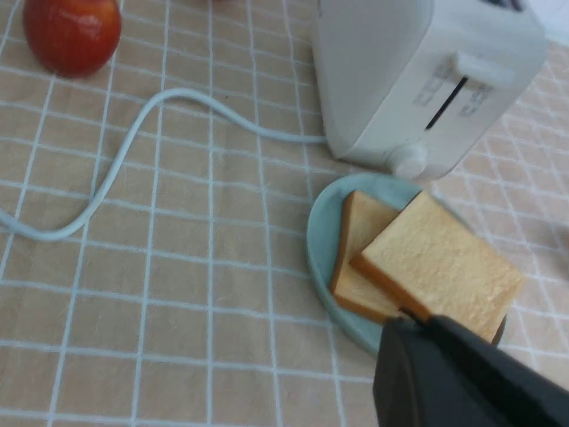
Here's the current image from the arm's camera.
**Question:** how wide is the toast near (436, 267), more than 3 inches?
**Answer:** yes

